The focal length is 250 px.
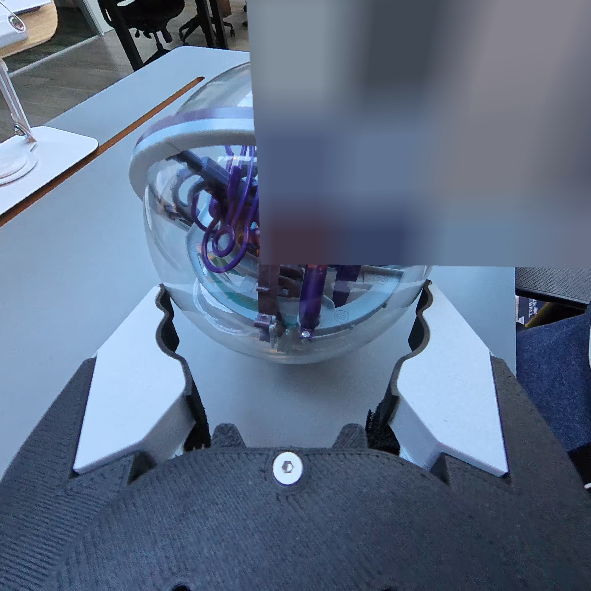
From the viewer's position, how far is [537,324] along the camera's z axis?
0.42 meters

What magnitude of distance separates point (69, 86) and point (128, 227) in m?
3.63

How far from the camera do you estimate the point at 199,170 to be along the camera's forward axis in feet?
0.30

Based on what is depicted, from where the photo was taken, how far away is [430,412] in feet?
0.21

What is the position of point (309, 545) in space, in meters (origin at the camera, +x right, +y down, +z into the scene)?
(0.002, 0.041, 0.041)

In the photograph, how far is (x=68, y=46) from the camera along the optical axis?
318.3 centimetres

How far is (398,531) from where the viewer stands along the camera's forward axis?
42 millimetres

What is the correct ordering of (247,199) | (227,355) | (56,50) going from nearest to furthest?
(247,199)
(227,355)
(56,50)

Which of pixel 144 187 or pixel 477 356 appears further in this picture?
pixel 144 187

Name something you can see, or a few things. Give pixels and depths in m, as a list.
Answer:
- maze ball (204, 223): 0.101 m
- grey table (79, 288): 0.260 m

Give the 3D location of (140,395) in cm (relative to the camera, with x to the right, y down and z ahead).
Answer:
(-4.3, 2.8, 6.9)

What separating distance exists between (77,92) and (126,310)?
3535 mm

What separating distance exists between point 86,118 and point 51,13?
17.2cm

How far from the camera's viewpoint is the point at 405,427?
6.6 cm

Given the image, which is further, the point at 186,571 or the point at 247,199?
the point at 247,199

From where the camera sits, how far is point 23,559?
4.3 cm

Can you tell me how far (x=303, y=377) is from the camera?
205 millimetres

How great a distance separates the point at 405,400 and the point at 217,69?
2.422 ft
